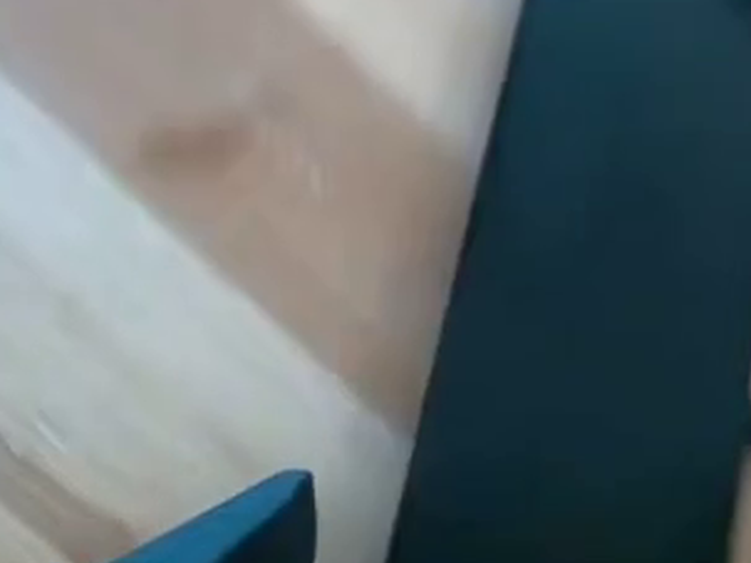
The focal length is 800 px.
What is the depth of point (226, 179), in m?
0.128
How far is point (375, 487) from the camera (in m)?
0.125
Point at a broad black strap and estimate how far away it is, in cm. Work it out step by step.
Location: (596, 296)
Edge pixels: (439, 353), (743, 396)
Apparent size = √((743 − 439)² + (396 − 353)²) = 307 px
Real size ≈ 5.2 cm
Distance = focal length × real size ÷ apparent size = 800 × 5.2 ÷ 307 = 13.6 cm
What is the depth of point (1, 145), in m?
0.119
